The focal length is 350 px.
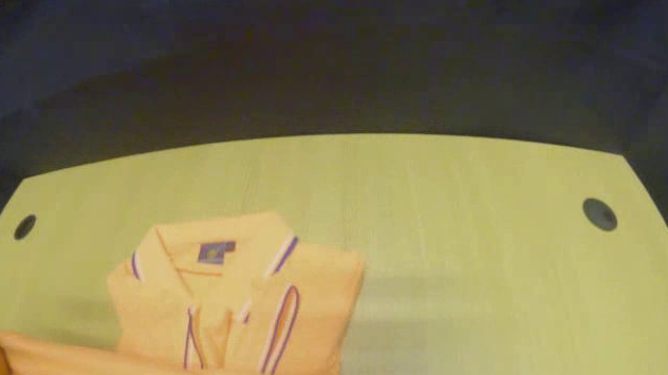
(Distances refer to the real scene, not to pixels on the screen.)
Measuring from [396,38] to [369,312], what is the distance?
330 millimetres

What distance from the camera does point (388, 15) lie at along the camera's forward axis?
12.80 inches

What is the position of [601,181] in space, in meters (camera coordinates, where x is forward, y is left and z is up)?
(0.393, -0.396, 0.040)

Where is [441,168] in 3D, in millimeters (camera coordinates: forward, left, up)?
(418, -135, 32)

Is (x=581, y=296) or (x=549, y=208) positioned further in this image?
(x=549, y=208)

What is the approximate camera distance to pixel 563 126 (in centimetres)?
41.8

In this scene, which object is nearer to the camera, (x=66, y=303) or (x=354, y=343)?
(x=354, y=343)

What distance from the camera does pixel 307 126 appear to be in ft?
1.54

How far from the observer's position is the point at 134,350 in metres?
0.24

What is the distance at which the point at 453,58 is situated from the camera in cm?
36.4

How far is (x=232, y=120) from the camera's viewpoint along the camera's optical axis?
1.501 ft

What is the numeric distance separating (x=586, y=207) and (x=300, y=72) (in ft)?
1.33

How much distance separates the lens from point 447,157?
1.422 feet

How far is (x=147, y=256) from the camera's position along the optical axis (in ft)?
1.06

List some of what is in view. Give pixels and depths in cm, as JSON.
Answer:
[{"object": "shirt", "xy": [242, 295], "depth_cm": 28.9}]

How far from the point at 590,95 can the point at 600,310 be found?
324 millimetres

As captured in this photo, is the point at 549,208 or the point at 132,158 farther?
the point at 132,158

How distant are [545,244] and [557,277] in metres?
0.05
